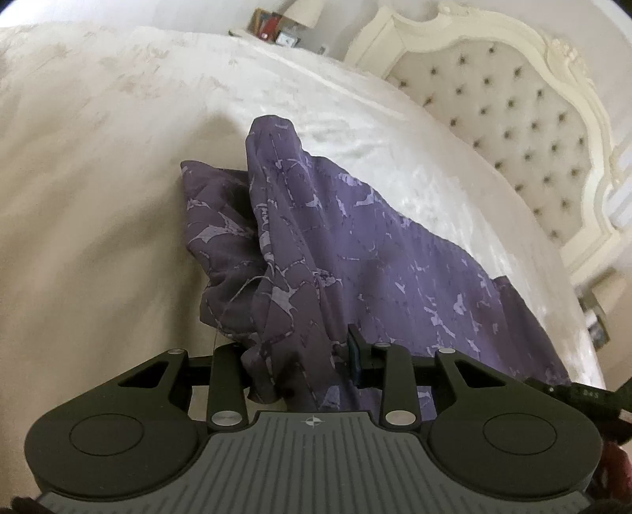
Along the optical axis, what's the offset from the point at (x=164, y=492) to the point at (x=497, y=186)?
96.2 cm
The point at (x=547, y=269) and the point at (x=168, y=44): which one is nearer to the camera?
The point at (x=168, y=44)
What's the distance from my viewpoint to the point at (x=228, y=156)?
27.0 cm
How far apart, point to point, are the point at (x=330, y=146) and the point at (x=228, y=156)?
21.7 cm
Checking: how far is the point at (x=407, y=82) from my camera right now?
120.5 cm
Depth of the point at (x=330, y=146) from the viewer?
43.8 cm
